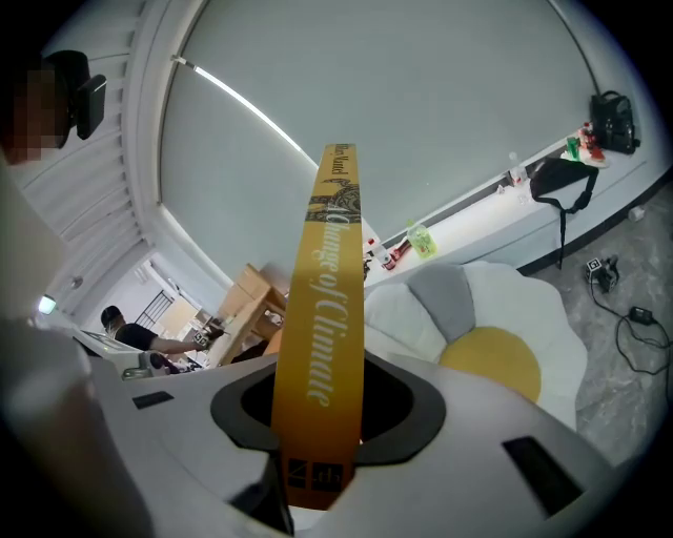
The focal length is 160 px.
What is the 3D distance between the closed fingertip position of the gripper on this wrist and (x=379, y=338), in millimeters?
479

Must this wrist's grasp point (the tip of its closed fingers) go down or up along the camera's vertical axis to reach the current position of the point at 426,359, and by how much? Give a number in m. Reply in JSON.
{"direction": "down", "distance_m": 0.294}

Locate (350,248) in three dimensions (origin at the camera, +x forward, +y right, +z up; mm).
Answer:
(88, 9, 11)

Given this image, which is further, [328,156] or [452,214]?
[452,214]

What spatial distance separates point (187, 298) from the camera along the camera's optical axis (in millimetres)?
2997

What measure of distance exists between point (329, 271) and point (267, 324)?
1555 mm

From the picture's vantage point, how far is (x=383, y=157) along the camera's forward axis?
630mm

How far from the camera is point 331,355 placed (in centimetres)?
6.0

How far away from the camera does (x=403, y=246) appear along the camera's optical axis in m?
0.861

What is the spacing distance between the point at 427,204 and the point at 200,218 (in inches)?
76.22

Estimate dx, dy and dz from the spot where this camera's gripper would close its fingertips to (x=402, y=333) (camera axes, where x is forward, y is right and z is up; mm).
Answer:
(413, 247, -179)

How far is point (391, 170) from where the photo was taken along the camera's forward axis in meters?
0.658

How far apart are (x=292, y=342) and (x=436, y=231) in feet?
3.115

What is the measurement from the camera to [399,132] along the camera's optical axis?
54.0 centimetres

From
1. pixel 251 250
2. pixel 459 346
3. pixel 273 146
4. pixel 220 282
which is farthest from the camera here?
pixel 220 282

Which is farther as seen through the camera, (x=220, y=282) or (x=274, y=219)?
(x=220, y=282)

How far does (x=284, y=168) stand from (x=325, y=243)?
99.1cm

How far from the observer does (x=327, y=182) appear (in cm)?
11.2

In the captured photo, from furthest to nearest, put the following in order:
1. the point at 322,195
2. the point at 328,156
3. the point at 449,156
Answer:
the point at 449,156 > the point at 328,156 > the point at 322,195

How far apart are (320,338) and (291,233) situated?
1.141 m

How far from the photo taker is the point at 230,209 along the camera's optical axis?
1125mm

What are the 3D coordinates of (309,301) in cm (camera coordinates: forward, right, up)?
(7.2, -1.2, -1.5)

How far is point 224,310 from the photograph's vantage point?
6.603 feet

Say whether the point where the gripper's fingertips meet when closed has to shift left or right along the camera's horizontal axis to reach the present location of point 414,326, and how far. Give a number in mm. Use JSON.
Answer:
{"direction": "right", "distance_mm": 296}

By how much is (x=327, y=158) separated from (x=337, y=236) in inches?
3.54

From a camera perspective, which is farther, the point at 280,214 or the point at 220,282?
the point at 220,282

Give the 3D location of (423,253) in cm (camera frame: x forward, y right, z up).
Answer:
(69.0, 41.6, 7.1)
